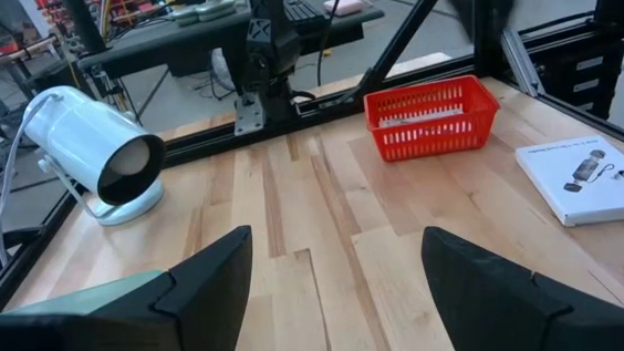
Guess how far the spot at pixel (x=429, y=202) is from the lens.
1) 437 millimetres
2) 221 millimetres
1) 437 millimetres

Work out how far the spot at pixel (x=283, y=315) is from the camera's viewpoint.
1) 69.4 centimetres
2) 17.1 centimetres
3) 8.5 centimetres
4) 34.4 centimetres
4) 34.4 centimetres

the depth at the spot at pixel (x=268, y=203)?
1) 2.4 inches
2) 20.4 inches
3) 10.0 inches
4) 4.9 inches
2) 20.4 inches

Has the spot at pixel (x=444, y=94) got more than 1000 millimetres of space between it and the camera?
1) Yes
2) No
2) No

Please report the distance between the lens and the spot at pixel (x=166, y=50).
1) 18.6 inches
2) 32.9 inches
2) 32.9 inches

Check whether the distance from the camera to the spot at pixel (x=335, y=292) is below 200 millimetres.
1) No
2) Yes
1) No

